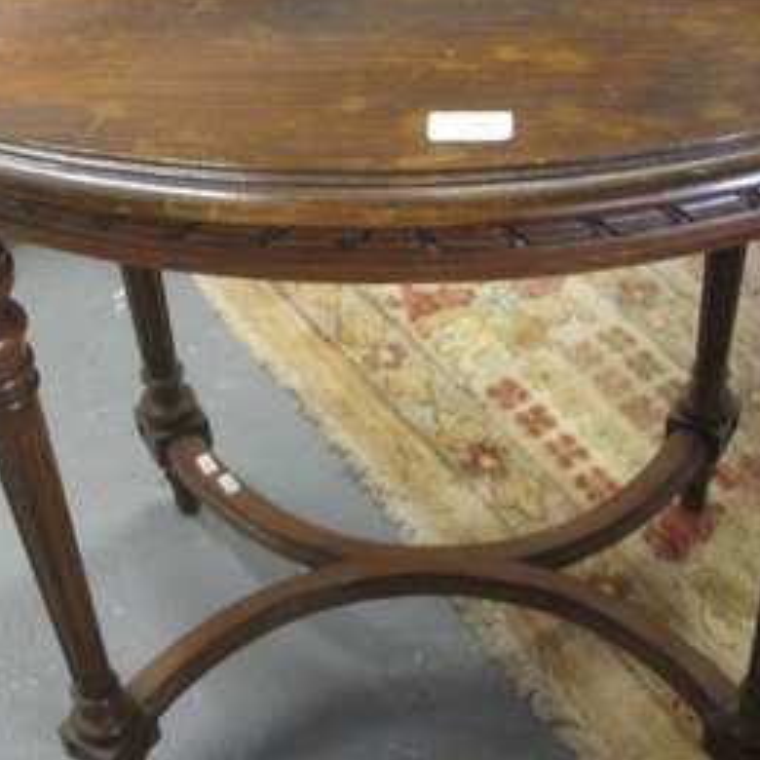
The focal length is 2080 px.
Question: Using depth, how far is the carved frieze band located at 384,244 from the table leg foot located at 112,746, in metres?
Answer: around 0.62m

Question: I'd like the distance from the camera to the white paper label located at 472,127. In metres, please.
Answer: around 1.22m

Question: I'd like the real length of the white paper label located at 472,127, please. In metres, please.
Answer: around 0.05m

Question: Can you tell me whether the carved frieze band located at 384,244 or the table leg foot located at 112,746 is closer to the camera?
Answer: the carved frieze band

